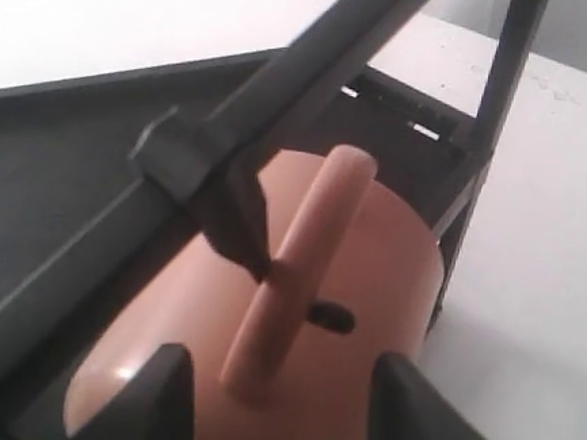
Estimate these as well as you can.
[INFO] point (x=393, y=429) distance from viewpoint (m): 0.100
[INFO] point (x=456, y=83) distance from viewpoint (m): 0.572
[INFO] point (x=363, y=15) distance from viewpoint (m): 0.139
